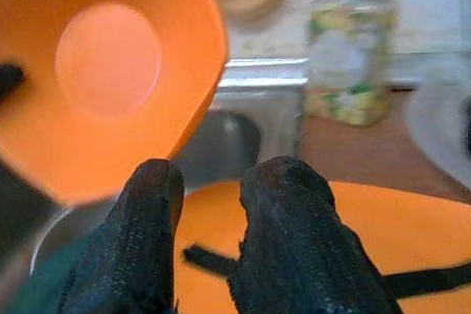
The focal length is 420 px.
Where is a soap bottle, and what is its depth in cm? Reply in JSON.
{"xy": [351, 22], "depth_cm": 39.3}
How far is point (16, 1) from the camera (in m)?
0.32
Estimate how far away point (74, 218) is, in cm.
50.4
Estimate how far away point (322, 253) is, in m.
0.06
